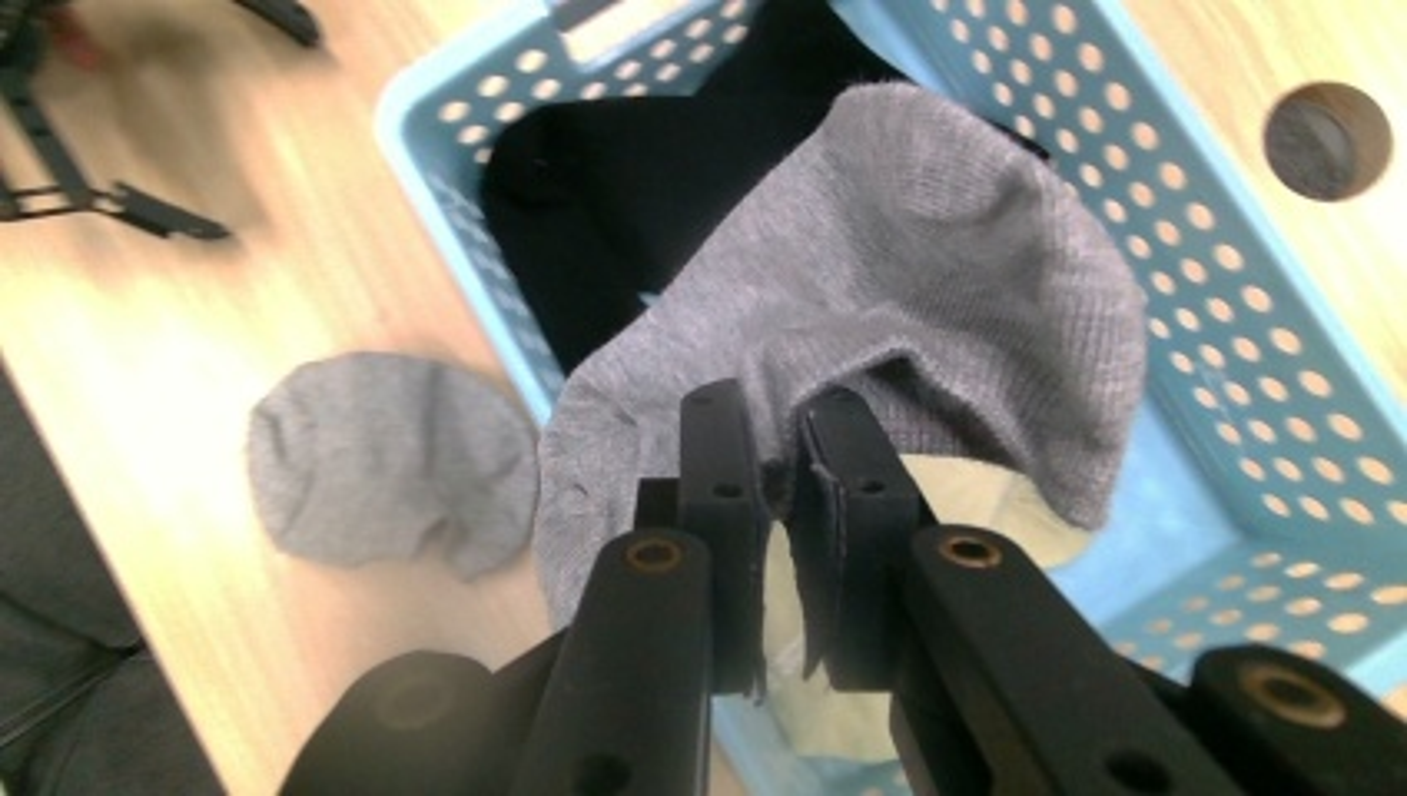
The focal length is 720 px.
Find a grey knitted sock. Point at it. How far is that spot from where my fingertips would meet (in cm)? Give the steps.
Where the fingertips would meet: at (759, 439), depth: about 11.2 cm
Grey knitted sock: at (393, 456), depth: about 28.1 cm
Forward = object depth - fingertip depth = 28.1 - 11.2 = 16.9 cm
Right of the fingertips: about -12.9 cm
Down from the fingertips: about 1.6 cm
Total distance = sqrt(forward^2 + right^2 + down^2) = sqrt(16.9^2 + (-12.9)^2 + 1.6^2) = 21.3 cm
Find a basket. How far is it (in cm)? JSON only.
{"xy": [1249, 548], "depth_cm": 26.7}
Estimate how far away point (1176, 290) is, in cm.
24.4
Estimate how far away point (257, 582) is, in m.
0.296
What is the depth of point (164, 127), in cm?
31.3
